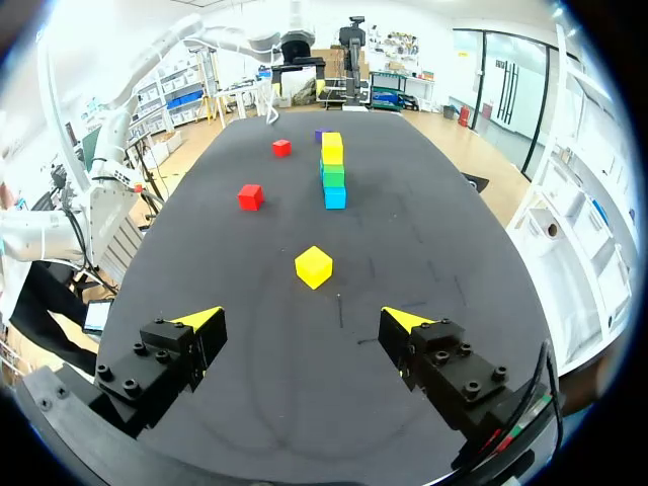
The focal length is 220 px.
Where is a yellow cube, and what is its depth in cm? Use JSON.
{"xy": [314, 265], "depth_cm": 22.4}
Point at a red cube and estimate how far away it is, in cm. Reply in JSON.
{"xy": [250, 196], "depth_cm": 32.0}
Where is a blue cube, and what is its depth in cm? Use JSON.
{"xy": [334, 194], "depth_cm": 31.4}
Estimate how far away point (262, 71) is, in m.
2.801
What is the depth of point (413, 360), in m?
0.064
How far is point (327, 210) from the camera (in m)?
0.330
